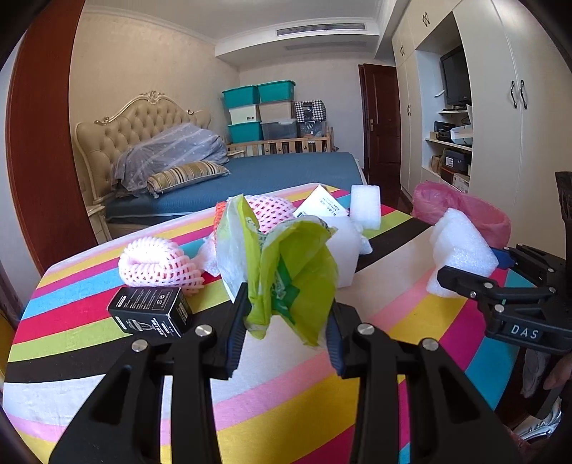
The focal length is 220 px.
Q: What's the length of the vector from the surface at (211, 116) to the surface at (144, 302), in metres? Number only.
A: 3.412
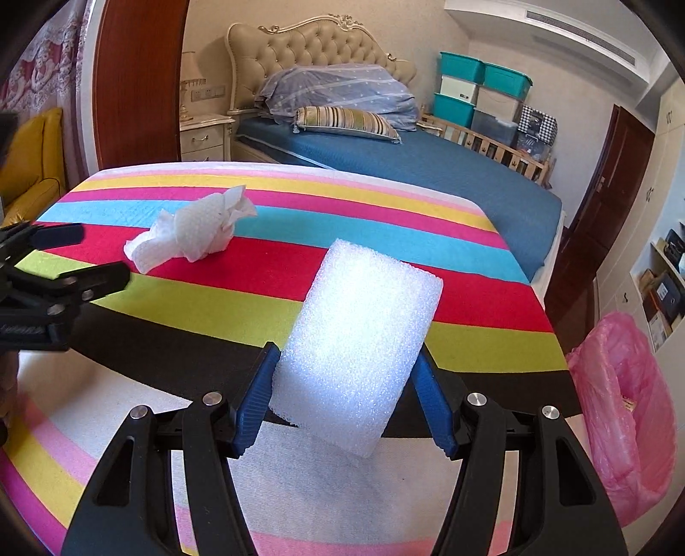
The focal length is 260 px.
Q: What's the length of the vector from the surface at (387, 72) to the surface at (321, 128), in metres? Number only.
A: 1.141
